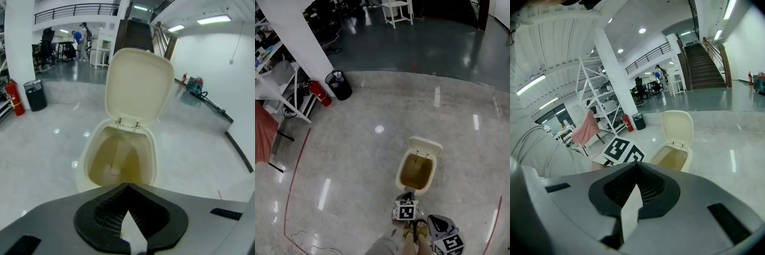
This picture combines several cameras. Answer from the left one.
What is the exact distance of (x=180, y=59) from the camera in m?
3.298

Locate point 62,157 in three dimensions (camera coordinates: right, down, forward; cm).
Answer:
(-46.5, 20.1, 55.7)

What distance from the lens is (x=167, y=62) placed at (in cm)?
22.0

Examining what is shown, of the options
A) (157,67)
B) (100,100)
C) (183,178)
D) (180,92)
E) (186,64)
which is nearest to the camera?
(157,67)

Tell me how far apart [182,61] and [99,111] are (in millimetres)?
4250

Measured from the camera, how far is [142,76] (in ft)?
0.855

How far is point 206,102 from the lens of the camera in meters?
1.981

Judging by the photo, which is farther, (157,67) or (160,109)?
(160,109)

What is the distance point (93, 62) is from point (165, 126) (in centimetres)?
217.3

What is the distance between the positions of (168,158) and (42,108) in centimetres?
151.5

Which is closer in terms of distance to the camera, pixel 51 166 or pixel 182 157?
pixel 51 166

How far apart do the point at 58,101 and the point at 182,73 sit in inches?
166.32

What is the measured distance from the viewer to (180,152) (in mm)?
843

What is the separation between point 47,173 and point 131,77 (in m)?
0.703

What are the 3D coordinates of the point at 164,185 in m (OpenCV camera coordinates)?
(0.260, 0.398, 0.560)

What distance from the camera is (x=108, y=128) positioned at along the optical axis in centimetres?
33.8

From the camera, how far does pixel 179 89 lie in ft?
6.695

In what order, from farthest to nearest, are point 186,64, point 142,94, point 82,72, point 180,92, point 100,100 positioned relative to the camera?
point 186,64 > point 180,92 > point 82,72 > point 100,100 > point 142,94

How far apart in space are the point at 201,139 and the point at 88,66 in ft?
8.677

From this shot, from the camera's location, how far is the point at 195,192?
0.535m

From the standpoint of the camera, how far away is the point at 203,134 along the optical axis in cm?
125.5

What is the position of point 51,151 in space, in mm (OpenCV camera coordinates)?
(-568, 168, 565)

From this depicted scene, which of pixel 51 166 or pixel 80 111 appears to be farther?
pixel 80 111
